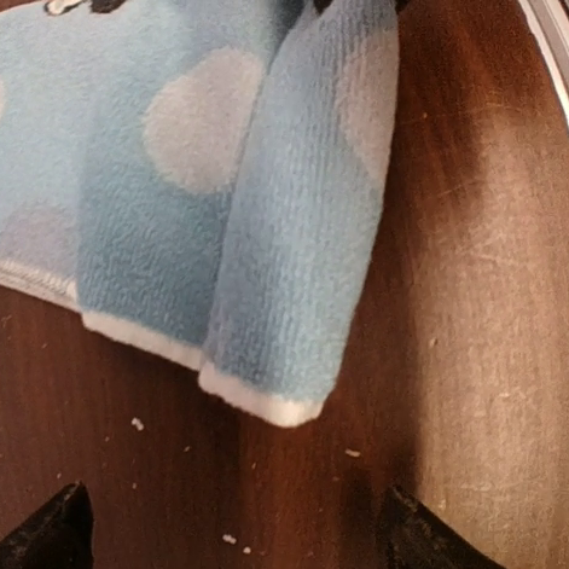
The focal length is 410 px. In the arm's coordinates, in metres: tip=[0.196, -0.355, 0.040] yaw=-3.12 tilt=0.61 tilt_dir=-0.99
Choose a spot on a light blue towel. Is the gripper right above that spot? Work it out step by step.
Light blue towel: pixel (163, 168)
Going straight down, the gripper lands at: (264, 479)
Error right in the image: about -0.026 m
Error up in the image: about 0.095 m
Image right, in the arm's axes = (cos(yaw), sin(yaw)) = (cos(-3.12), sin(-3.12)) = (-1.000, -0.022)
Image up, in the arm's axes = (-sin(yaw), cos(yaw)) = (0.022, -1.000)
Move = error right * image right + error up * image up = -0.026 * (-1.000, -0.022) + 0.095 * (0.022, -1.000) = (0.028, -0.094) m
Target = tip + move = (0.196, -0.355) + (0.028, -0.094) = (0.224, -0.449) m
Length of the move = sqrt(0.028^2 + (-0.094)^2) = 0.098 m
Lined up (within 0.02 m)? 0.098 >= 0.02, so no
